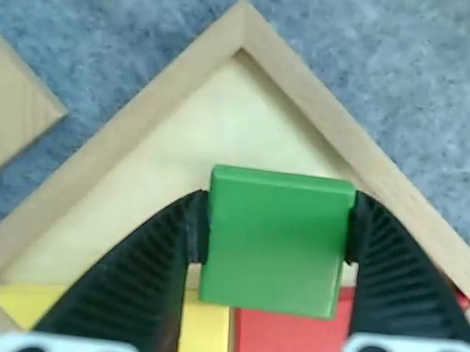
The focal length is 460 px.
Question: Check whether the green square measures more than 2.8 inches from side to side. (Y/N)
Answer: N.

